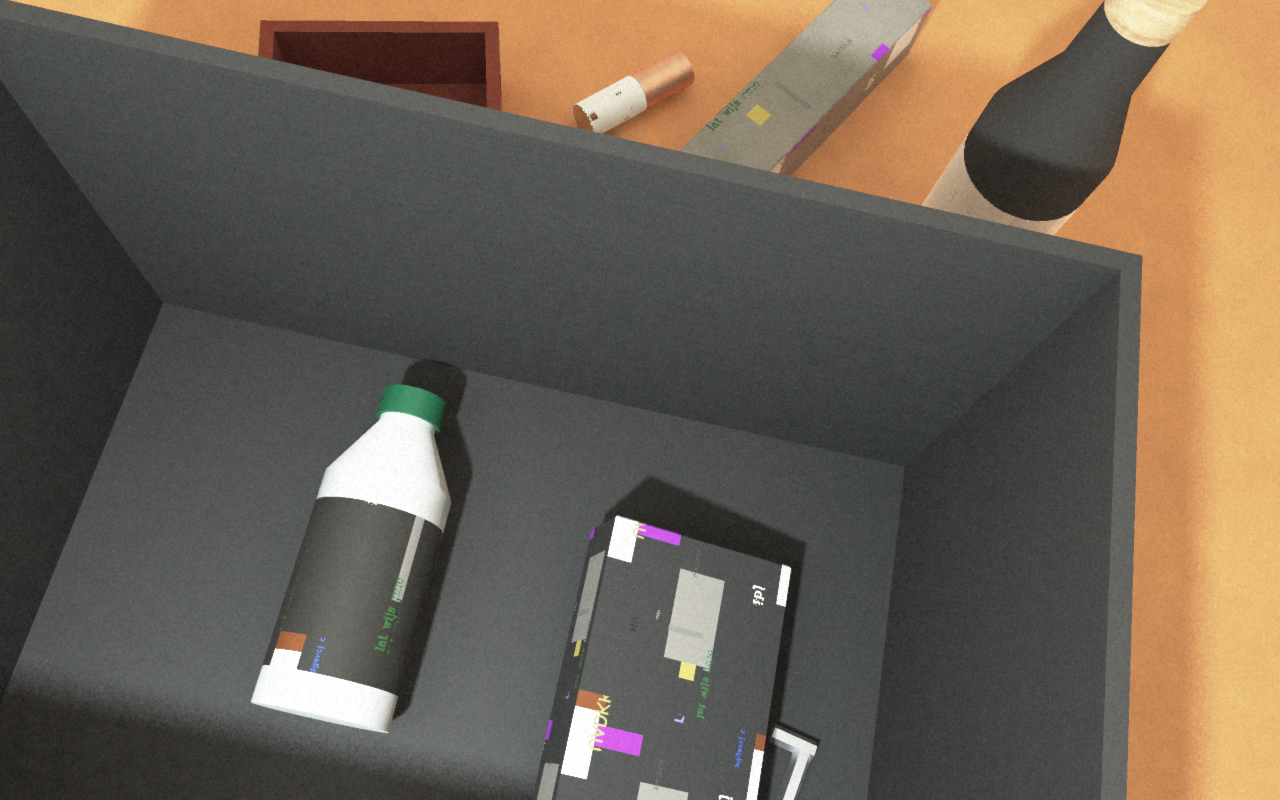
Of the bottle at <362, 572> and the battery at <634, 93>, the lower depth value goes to the bottle.
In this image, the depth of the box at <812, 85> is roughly 0.579 m.
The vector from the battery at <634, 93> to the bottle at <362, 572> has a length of 0.305 m.
